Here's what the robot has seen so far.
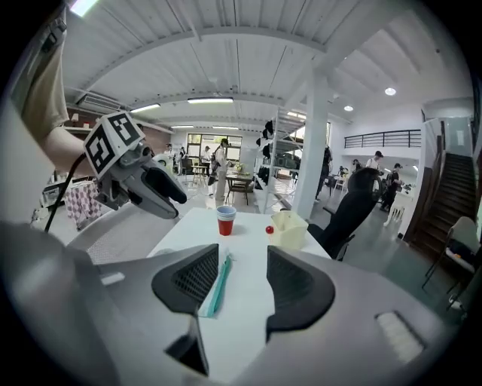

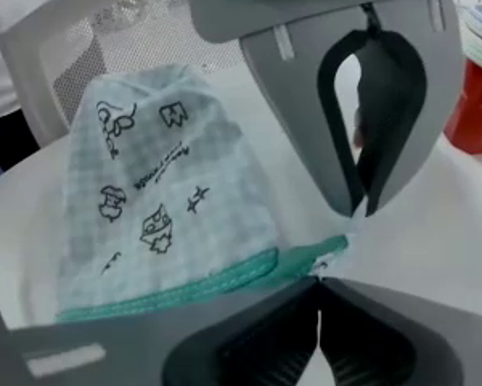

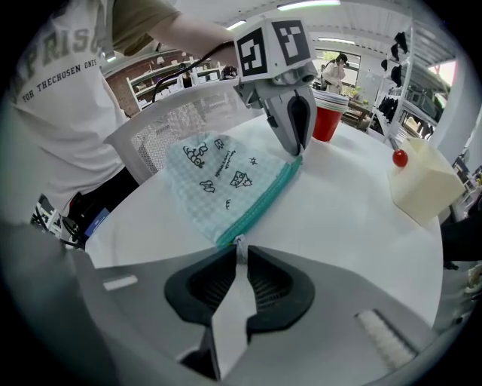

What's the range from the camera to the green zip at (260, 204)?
Approximately 0.13 m.

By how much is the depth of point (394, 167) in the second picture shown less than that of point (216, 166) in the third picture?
0.06 m.

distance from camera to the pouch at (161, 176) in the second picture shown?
Approximately 0.16 m.

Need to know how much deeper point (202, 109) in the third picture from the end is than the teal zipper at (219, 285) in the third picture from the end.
Approximately 3.12 m.

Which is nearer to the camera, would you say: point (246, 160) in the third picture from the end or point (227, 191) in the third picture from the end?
Point (227, 191) in the third picture from the end.

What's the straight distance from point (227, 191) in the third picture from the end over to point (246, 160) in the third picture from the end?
Approximately 1.91 m.

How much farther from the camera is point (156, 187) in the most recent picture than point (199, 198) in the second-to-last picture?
0.03 m.

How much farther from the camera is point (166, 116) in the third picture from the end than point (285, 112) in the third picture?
3.63 m.

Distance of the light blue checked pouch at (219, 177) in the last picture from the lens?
Approximately 0.16 m.

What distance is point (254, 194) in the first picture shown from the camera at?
Approximately 3.44 m.

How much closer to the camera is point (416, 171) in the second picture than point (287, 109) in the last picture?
0.03 m.

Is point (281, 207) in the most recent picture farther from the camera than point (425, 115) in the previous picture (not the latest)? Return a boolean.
True

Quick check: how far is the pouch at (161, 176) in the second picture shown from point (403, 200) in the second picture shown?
Approximately 0.16 m.

